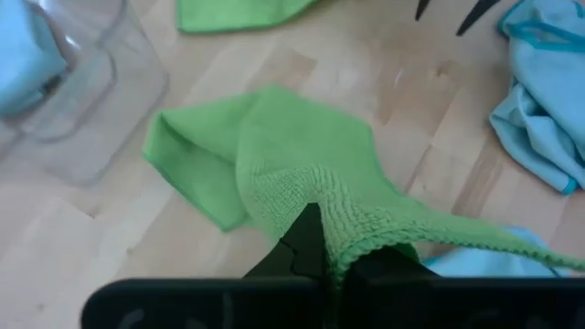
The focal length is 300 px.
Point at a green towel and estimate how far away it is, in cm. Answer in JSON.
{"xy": [204, 15], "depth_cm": 31.3}
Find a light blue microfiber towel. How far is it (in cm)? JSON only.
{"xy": [537, 119], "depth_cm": 27.3}
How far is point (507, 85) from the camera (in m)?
0.309
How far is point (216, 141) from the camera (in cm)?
26.0
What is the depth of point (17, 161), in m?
0.279
